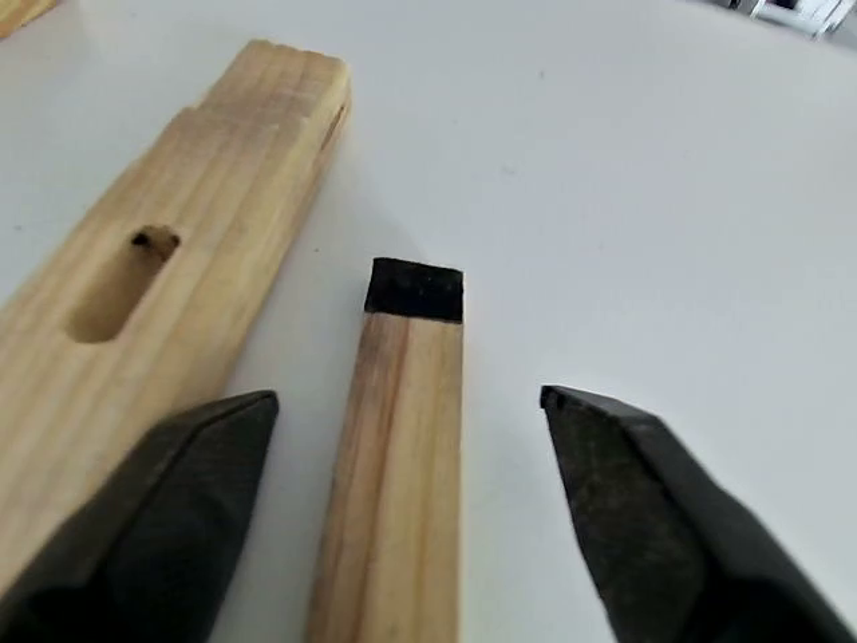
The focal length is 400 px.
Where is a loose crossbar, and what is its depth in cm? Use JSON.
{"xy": [410, 335], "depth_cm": 10.6}
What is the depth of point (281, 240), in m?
0.122
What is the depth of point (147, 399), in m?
0.085
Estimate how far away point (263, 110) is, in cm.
13.5
